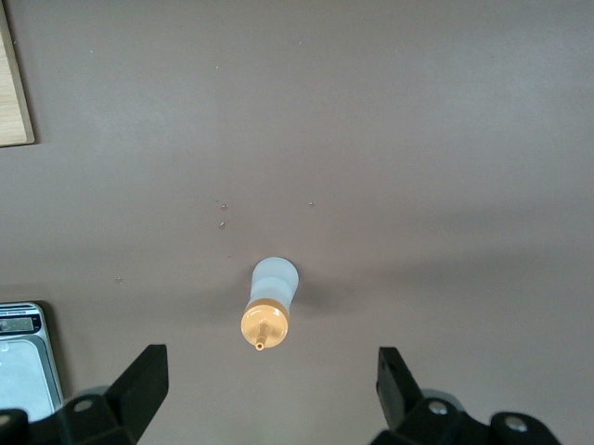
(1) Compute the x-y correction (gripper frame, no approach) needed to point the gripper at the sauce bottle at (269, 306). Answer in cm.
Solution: Move the gripper 2.0 cm to the left and 5.9 cm down.
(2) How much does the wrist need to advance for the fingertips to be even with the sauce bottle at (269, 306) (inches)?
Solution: Looks like 9.1 in.
